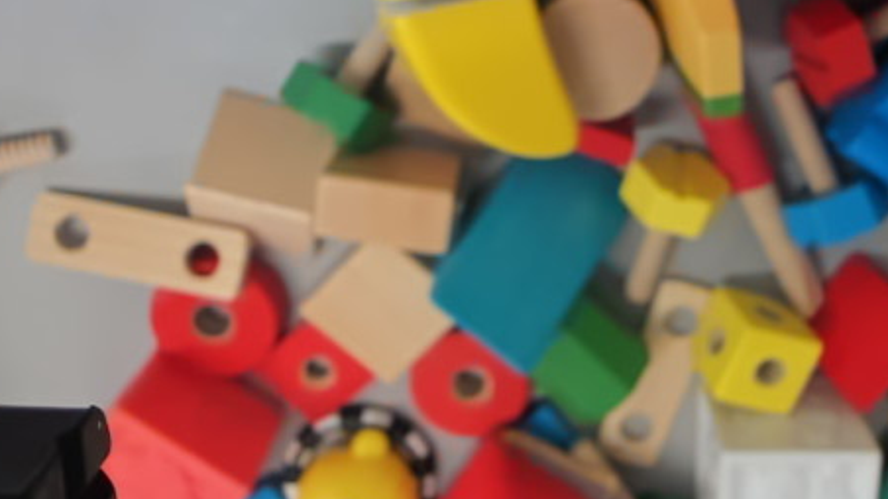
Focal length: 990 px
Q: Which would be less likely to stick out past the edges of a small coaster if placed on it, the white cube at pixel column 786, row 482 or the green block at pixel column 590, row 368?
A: the green block
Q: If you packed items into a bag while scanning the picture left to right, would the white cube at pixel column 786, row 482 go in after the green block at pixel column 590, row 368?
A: yes
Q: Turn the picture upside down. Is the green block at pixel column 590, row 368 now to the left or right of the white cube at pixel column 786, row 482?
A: right
